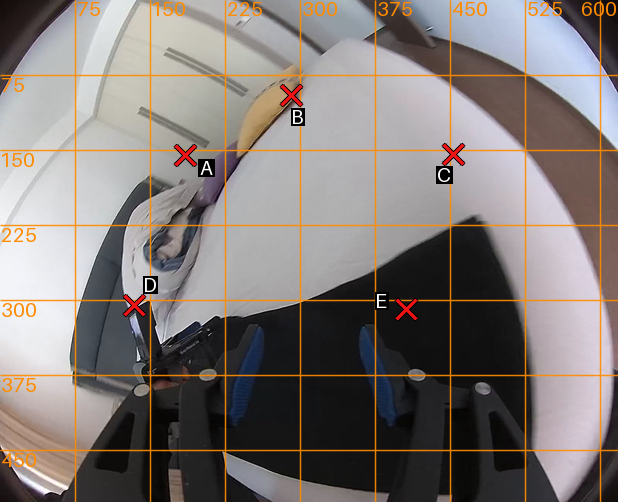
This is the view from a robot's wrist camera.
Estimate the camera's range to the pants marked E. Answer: 204 mm
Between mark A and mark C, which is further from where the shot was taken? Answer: mark A
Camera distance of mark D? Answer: 909 mm
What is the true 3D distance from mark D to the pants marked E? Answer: 1172 mm
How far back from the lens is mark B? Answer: 770 mm
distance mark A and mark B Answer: 2008 mm
